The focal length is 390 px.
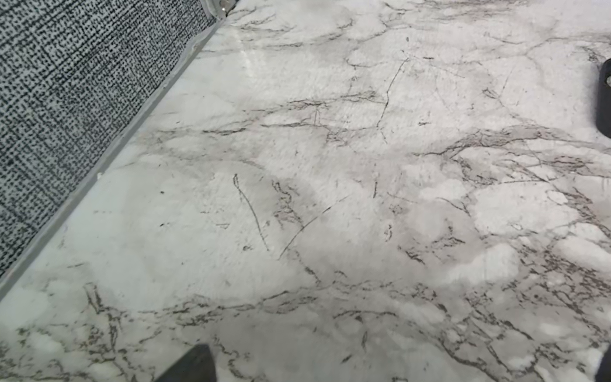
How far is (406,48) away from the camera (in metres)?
0.32

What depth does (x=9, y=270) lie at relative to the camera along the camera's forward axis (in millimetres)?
333

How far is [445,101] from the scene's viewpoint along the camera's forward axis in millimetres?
270

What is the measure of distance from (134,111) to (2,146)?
11.4cm

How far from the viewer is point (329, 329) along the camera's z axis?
198 mm

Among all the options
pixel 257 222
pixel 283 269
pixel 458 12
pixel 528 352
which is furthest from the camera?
pixel 458 12

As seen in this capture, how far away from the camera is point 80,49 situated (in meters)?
0.36

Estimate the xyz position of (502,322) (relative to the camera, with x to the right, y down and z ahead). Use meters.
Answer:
(0.093, 0.059, 0.176)

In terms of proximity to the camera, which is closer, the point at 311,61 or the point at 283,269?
the point at 283,269

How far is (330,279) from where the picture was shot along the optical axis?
0.696 ft

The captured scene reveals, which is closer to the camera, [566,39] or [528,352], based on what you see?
[528,352]

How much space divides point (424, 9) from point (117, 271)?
1.003ft

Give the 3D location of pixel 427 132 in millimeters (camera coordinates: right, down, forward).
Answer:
(85, -37, 255)

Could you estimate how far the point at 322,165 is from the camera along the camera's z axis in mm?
259

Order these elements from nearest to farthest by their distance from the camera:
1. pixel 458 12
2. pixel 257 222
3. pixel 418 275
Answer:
pixel 418 275 → pixel 257 222 → pixel 458 12

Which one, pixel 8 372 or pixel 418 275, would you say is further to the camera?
pixel 8 372

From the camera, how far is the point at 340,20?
35.8cm

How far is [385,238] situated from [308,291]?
48 millimetres

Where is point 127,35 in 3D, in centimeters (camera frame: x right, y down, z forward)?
(-15.6, -13.5, 39.4)

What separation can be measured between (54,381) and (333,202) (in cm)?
14.6

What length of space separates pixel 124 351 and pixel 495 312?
176 millimetres

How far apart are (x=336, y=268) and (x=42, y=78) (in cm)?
26.5

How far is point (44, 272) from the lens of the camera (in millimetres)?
258
